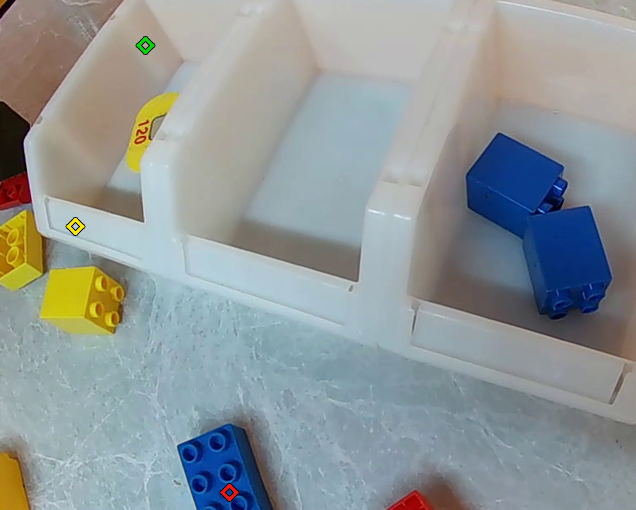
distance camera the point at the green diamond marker 0.371 metres
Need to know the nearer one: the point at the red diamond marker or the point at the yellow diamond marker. the point at the red diamond marker
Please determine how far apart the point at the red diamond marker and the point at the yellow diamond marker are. 0.183 metres
